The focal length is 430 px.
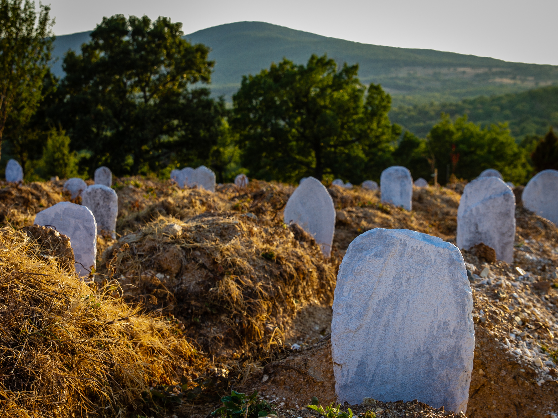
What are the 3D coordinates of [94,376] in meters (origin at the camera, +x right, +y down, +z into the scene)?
(-1.10, 1.01, 2.55)

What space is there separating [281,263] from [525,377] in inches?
93.0

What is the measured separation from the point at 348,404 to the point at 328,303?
7.72 ft

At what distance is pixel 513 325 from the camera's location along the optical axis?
363 centimetres

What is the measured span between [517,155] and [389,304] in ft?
120

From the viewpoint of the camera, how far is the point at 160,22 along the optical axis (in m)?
21.1

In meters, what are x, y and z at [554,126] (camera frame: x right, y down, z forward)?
(41.53, -12.53, 66.10)

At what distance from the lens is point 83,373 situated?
2498 mm

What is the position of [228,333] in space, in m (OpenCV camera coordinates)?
(-0.44, 1.09, 3.76)

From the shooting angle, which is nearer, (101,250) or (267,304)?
(267,304)

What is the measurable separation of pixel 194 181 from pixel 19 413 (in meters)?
9.55

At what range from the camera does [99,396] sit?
2531 mm

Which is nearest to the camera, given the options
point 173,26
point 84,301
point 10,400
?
point 10,400

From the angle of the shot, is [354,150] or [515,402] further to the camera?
[354,150]

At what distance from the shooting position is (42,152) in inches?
893

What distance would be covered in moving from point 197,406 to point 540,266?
211 inches

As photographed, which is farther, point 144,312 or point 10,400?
point 144,312

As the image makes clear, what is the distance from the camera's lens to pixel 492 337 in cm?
328

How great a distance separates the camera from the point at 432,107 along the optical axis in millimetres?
79293

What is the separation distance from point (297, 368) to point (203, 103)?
63.4ft

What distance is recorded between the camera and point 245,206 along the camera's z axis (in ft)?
22.6

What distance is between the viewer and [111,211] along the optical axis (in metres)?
5.93

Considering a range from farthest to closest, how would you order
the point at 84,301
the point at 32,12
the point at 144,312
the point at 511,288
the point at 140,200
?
the point at 32,12
the point at 140,200
the point at 511,288
the point at 144,312
the point at 84,301
